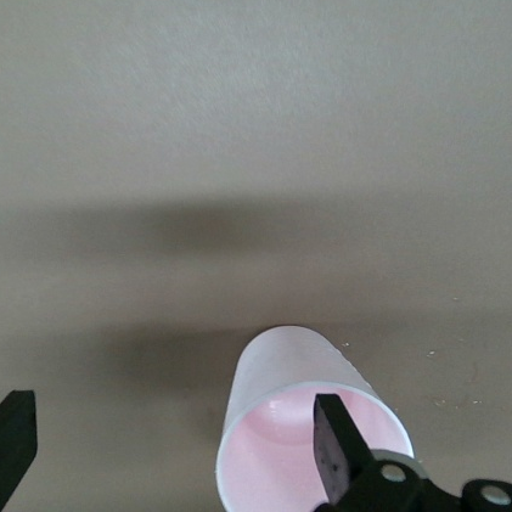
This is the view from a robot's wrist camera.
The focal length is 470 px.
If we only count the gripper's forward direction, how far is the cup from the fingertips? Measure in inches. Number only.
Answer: 2.0
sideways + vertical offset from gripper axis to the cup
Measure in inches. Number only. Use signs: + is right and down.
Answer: +1.9, +2.5
